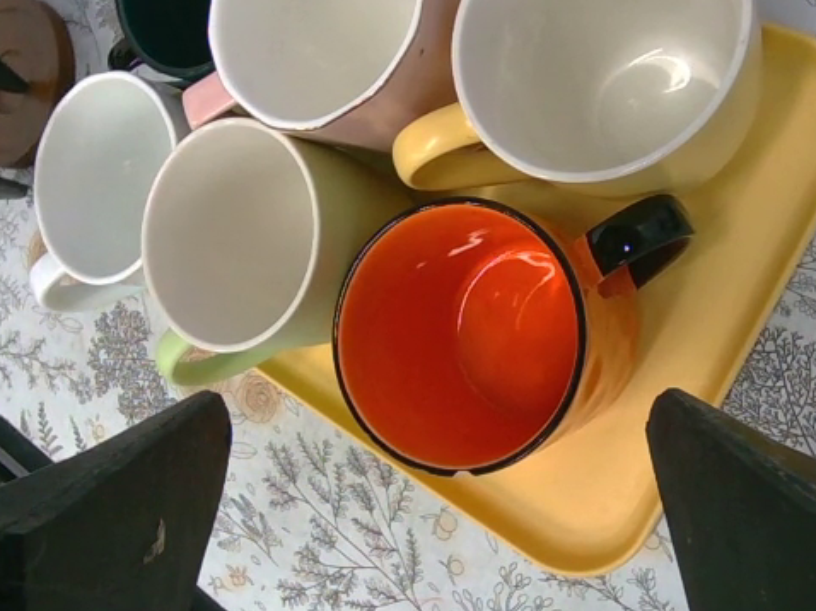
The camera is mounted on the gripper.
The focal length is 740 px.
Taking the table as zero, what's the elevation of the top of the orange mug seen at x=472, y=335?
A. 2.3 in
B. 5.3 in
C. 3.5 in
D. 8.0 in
C.
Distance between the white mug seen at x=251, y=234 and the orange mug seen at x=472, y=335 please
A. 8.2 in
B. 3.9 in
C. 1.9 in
B.
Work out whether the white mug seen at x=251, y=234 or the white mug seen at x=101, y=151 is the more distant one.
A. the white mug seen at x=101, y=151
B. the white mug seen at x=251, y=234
A.
